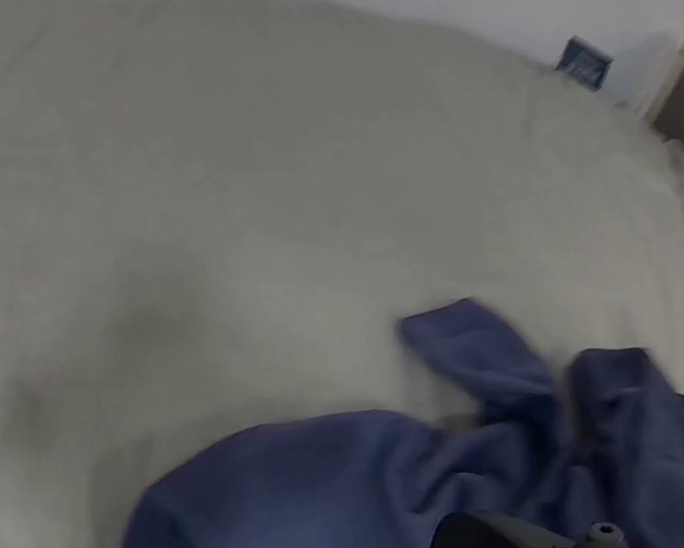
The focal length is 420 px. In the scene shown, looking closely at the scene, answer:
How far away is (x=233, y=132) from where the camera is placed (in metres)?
0.344

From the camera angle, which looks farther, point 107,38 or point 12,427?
point 107,38

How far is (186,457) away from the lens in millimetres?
175

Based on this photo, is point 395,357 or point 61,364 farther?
point 395,357

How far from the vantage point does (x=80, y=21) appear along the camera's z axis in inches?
17.44

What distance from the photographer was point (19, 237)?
8.18 inches

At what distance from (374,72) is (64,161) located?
0.420m

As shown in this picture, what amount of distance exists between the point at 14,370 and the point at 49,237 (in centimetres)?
9.3

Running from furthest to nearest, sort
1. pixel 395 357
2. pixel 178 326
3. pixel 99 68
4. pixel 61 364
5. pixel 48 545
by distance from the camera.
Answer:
pixel 99 68, pixel 395 357, pixel 178 326, pixel 61 364, pixel 48 545

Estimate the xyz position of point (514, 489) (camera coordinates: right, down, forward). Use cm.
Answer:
(11.1, 12.0, 22.3)

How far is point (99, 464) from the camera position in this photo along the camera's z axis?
15.6 cm

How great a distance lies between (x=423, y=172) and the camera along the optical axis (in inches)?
15.73

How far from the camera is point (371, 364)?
0.805ft

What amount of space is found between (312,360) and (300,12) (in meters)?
0.667

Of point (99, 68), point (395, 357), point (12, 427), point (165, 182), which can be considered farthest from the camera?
point (99, 68)

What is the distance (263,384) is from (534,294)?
0.247 m

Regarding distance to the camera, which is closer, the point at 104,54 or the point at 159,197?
the point at 159,197

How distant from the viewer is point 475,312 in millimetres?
293

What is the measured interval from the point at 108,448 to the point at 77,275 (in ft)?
0.346

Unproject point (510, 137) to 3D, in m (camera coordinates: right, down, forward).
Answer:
(0.236, -0.180, 0.543)

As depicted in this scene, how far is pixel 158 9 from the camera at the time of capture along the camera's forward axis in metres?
0.529

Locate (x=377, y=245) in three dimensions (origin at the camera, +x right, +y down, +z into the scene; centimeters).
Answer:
(2.6, -2.1, 31.0)

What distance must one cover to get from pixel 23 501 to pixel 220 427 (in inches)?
4.03
